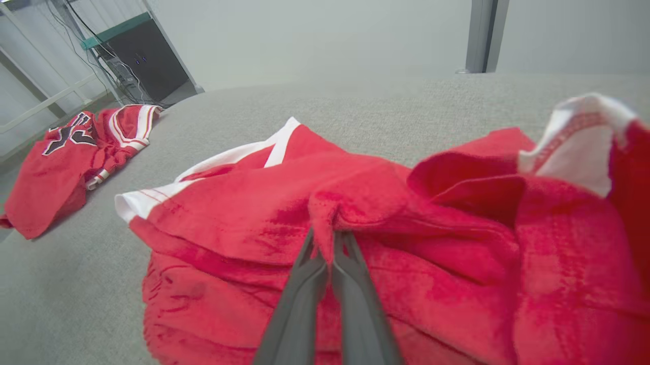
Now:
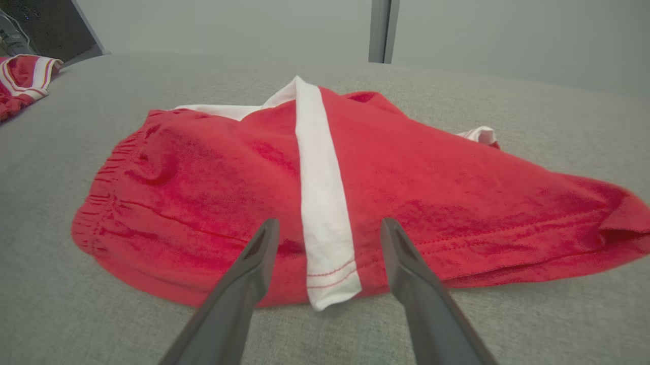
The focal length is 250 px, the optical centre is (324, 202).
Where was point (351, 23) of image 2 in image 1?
[445, 28]
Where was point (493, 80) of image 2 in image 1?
out of view
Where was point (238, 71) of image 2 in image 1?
[330, 107]
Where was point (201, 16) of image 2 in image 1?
[281, 44]
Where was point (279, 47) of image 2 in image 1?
[358, 65]
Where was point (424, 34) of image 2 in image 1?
[543, 30]
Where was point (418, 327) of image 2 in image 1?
on the gripper
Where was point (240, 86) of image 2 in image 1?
[336, 128]
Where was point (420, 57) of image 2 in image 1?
[537, 58]
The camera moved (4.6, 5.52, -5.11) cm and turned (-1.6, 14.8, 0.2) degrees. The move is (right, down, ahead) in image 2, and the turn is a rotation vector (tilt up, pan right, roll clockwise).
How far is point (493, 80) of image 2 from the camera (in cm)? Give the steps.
Match in image 1: out of view, so can't triangulate
Estimated depth ≈ 29.4 cm
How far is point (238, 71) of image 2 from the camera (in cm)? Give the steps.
Match in image 1: (330, 107)
Lens distortion: small
With the camera's turn undone = (330, 107) rotated by (1.6, -14.8, -0.2) degrees = (264, 96)
Parallax in x = 264 - 238 = 26 px
Pixels from centre = 264 - 324 = -60 px
Depth = (focal length * move right - pixels from centre * move ahead) / parallax = (250 * 4.6 - (-60) * (-5.11)) / 26 = (1150 - 306.6) / 26 = 843.4 / 26 = 32.4 cm
